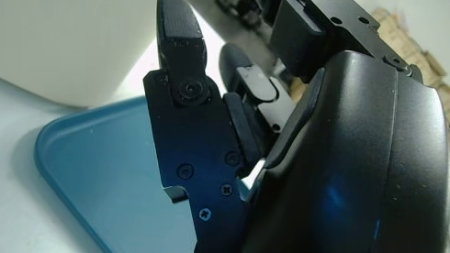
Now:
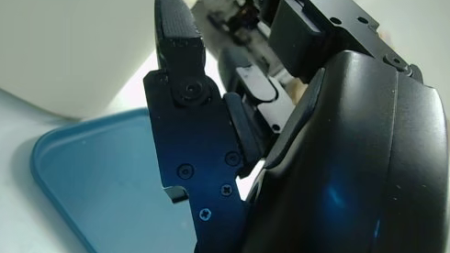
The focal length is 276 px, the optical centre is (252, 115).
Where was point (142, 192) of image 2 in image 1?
[154, 183]
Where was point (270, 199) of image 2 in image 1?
on the gripper
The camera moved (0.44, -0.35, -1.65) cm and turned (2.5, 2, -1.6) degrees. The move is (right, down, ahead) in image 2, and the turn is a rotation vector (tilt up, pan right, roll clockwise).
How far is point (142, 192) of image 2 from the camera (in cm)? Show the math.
In image 1: (154, 183)
Lens distortion: small
Without the rotation = (154, 183) rotated by (-2.5, -2, 1.6) degrees = (140, 194)
Shift in x = 140 − 142 = -2 px, too small to triangulate
Depth ≈ 23.5 cm
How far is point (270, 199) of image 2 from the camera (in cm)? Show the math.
In image 1: it moves with the camera, so can't triangulate
Depth ≈ 6.3 cm
